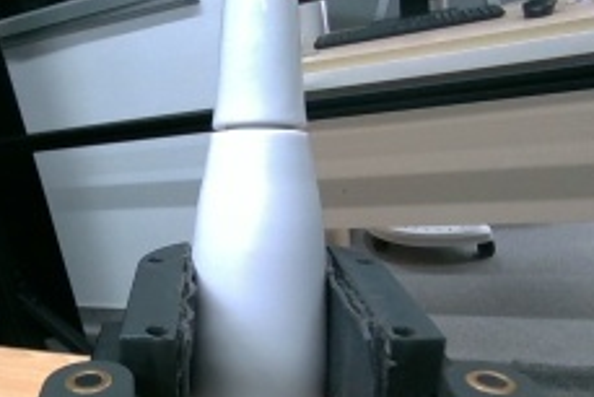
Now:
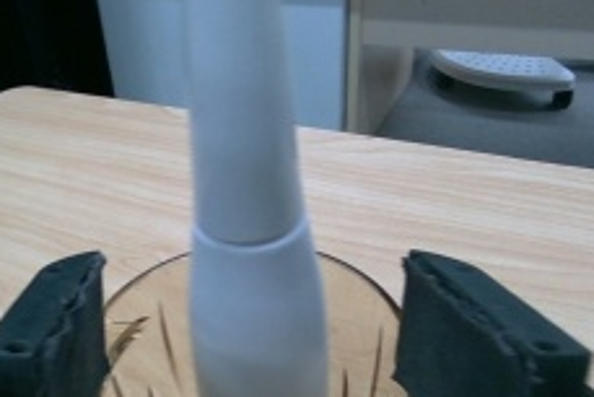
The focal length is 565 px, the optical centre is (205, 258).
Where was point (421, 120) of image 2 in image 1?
hidden
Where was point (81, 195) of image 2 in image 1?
out of view
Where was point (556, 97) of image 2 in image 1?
[480, 247]
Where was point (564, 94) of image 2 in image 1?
[486, 245]
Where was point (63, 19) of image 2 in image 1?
[25, 239]
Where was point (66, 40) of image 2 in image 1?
[29, 256]
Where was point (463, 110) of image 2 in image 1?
[402, 269]
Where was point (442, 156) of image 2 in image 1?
hidden
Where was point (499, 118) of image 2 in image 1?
[435, 272]
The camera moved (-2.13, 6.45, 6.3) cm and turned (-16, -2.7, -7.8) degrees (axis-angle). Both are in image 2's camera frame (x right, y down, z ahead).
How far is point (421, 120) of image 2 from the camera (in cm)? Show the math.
Same point in image 1: hidden, so can't triangulate
Depth by eye ≈ 152.4 cm
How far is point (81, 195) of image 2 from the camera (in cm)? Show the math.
Same point in image 1: out of view, so can't triangulate
Depth by eye ≈ 38.2 cm
